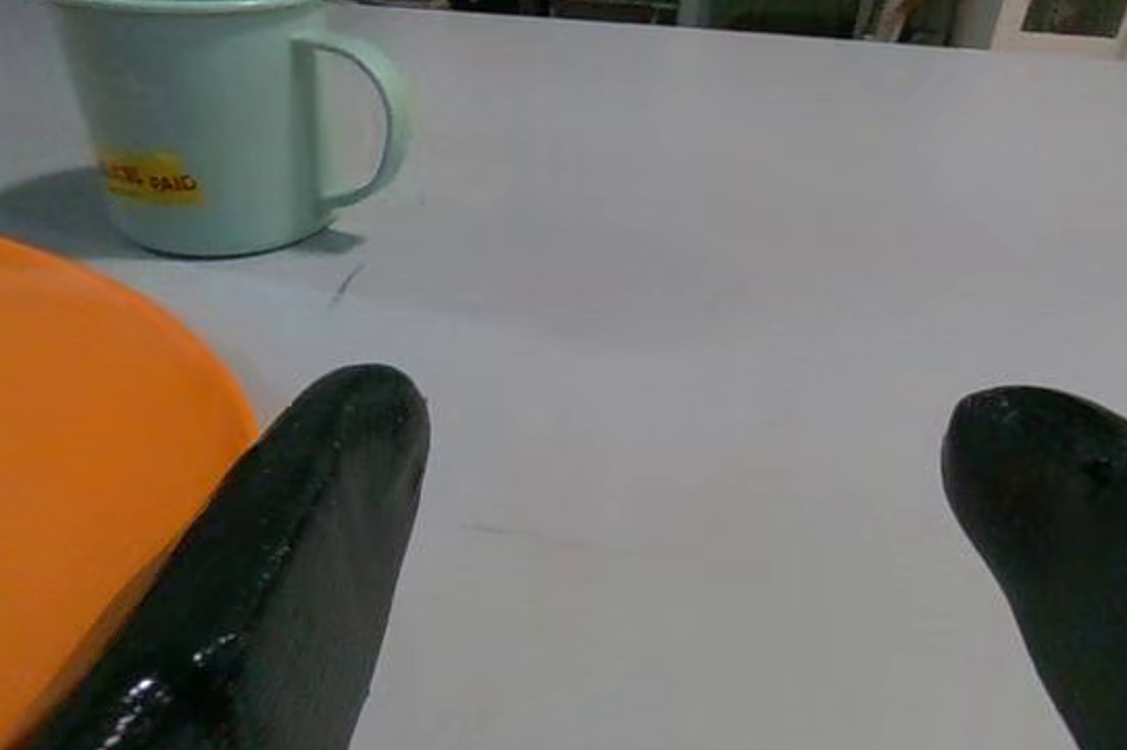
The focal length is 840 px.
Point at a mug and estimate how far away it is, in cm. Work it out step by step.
Location: (209, 103)
Edges: (91, 132), (356, 39)
Size in the image = √((356 - 91)² + (132 - 39)²) = 281 px
True size ≈ 8.6 cm
Distance = focal length × true size / size in the image = 840 × 8.6 / 281 = 25.7 cm
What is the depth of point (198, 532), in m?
0.067
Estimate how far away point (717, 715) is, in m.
0.148
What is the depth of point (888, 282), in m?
0.293
